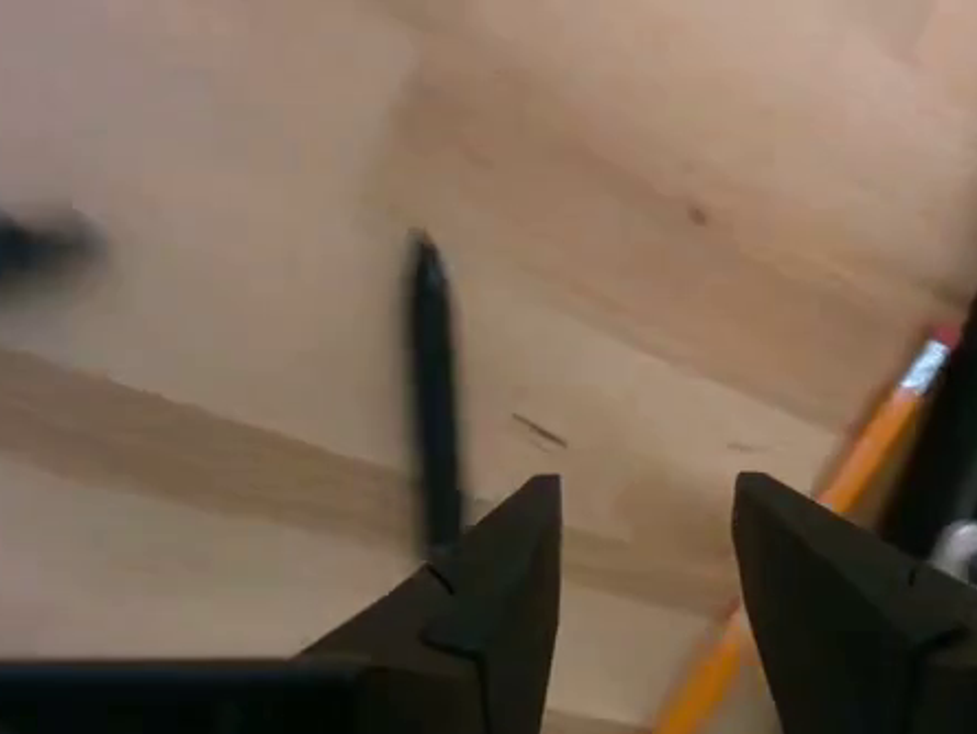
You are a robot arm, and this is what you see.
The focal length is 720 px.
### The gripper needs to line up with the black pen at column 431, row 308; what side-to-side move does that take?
4.3 centimetres to the left to line up with the black pen at column 431, row 308.

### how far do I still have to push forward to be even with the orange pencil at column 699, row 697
Around 5.0 centimetres forward.

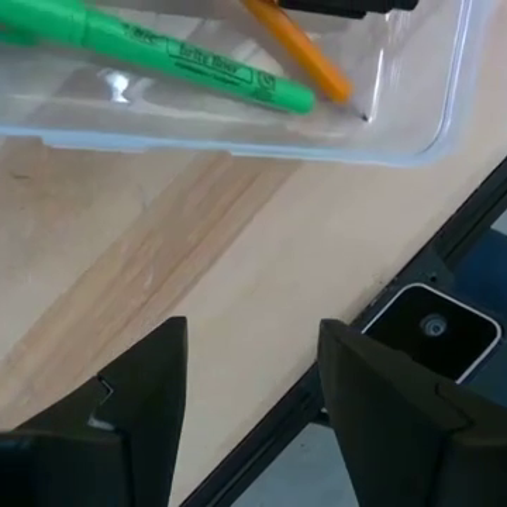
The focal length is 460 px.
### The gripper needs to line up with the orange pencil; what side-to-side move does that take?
3.0 centimetres to the right to line up with the orange pencil.

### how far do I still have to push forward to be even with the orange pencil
Around 7.0 centimetres forward.

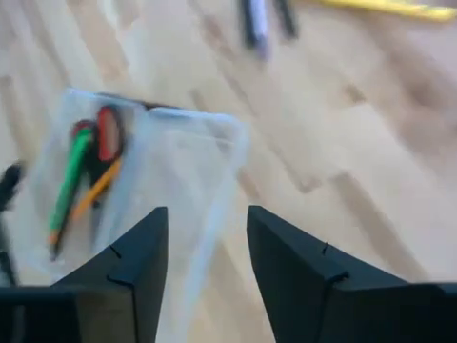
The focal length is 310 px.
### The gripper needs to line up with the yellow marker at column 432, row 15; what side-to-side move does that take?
19.2 centimetres to the right to line up with the yellow marker at column 432, row 15.

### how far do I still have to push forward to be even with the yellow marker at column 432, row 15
Around 18.4 centimetres forward.

